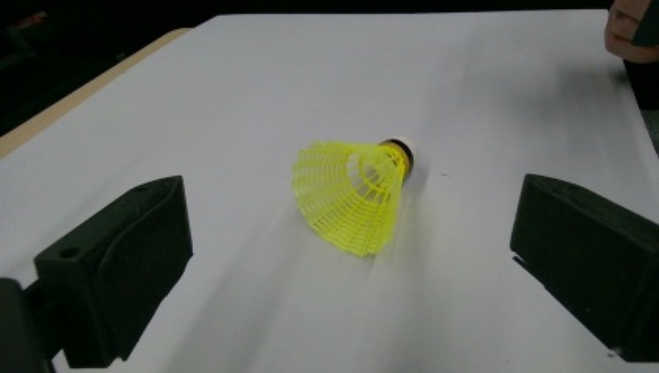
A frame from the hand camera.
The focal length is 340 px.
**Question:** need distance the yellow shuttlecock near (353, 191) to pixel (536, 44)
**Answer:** 26.3 centimeters

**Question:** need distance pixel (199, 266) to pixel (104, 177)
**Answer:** 13.4 centimeters

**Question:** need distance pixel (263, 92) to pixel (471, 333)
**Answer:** 26.9 centimeters

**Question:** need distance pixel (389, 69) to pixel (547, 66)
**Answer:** 14.0 centimeters

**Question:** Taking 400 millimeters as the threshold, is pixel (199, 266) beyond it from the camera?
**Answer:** No

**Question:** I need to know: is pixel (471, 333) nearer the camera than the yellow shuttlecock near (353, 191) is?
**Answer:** Yes

